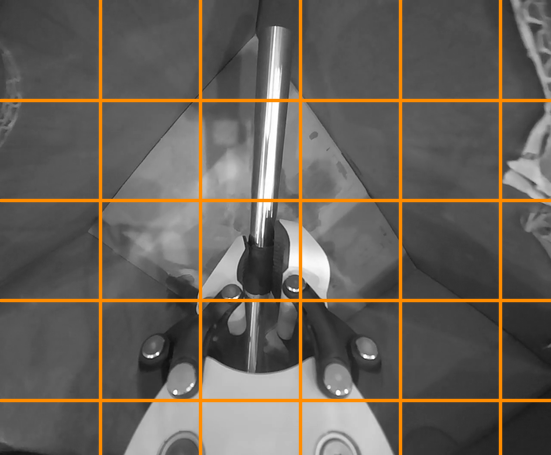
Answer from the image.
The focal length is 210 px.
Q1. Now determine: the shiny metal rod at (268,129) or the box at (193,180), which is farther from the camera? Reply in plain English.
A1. The box is deeper.

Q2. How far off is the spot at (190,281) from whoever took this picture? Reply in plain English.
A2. 0.217m or so.

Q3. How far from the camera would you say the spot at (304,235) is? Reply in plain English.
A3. The spot at (304,235) sits about 0.106m away.

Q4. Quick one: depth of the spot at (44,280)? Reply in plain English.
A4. 0.127m, roughly.

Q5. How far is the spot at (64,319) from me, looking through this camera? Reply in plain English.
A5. Its depth is about 0.121m.

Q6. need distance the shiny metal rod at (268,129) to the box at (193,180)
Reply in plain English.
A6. Roughly 0.106m.

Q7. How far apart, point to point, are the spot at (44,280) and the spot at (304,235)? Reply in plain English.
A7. roughly 0.165m

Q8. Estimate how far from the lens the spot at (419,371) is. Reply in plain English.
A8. Approximately 0.167m.

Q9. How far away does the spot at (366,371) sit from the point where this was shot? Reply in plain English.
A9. Close to 0.064m.

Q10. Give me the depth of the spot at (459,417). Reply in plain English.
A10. About 0.131m from the camera.

